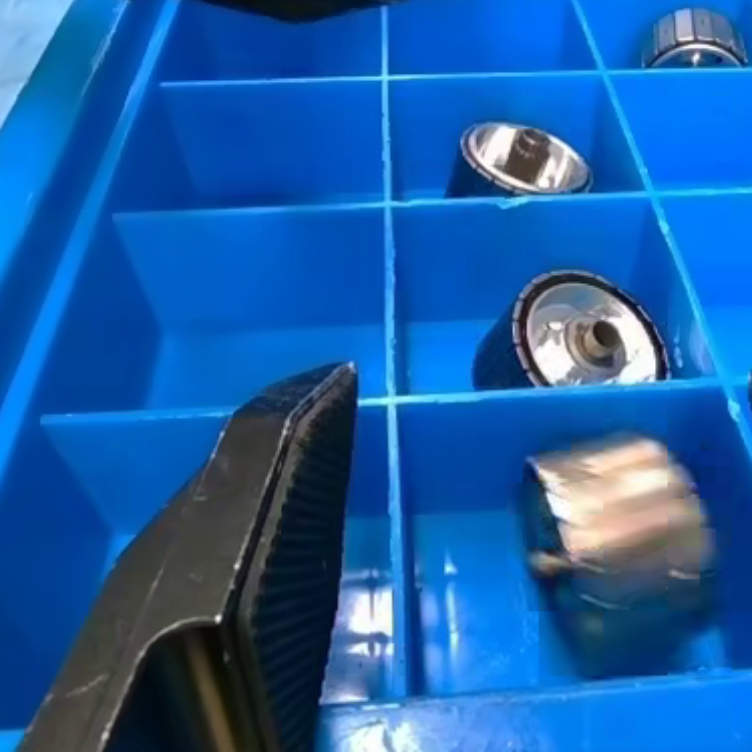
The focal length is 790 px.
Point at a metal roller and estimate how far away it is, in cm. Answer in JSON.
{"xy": [616, 521], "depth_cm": 11.5}
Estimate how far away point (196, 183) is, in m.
0.182
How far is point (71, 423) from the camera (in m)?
0.110
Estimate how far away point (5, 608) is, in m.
0.097
